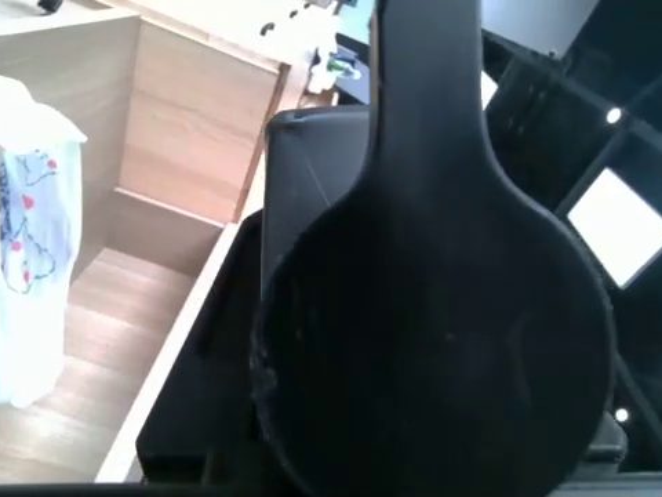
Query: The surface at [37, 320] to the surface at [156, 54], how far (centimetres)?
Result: About 48 centimetres.
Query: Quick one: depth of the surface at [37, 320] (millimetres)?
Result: About 542 millimetres.
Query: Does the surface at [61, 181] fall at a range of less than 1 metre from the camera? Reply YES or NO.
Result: YES.
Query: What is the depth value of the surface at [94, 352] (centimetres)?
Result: About 73 centimetres.
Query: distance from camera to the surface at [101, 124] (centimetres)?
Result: About 72 centimetres.
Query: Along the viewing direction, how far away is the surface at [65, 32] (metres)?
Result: About 0.53 metres.
